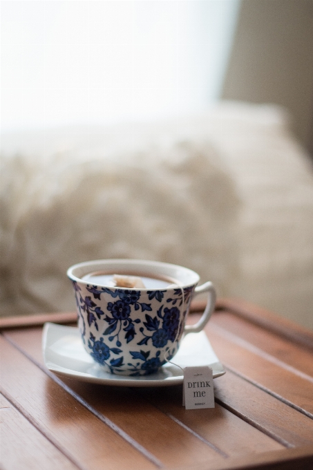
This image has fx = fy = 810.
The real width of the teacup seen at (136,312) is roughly 9.4 cm.
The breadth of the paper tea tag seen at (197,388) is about 2.0 cm.
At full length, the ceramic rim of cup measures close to 9.8 cm.
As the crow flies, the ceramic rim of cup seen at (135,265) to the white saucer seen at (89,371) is 9.4 cm.
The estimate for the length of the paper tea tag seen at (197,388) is 2.9 cm.
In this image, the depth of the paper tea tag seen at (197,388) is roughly 55.0 cm.
